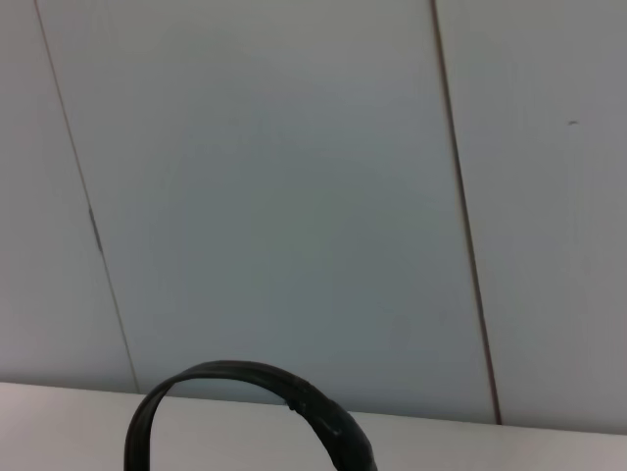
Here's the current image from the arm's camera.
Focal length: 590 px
What's the 3D distance pixel <488, 67> to pixel <409, 119>? A rough figure will do. -> Around 0.07 m, point to point.
Tell me how far into the scene pixel <409, 119> sits, measured from the camera. A rough figure will do. -> Looks like 0.44 m.
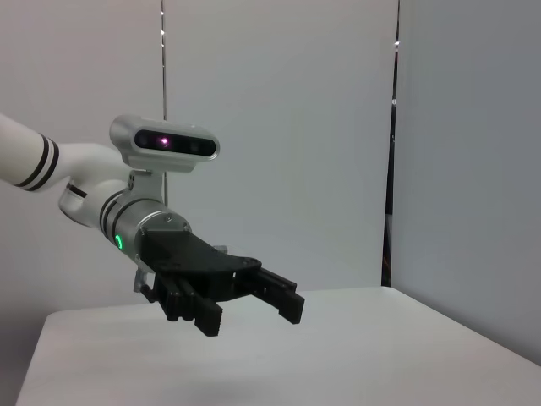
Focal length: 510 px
What's the 3D distance pixel <225, 344> to pixel <435, 137>? A rough figure will do. -> Around 0.46 m, point to point.
Tell me how far into the scene pixel <435, 137> sits, measured from the camera. A rough figure will do. -> Looks like 0.83 m.
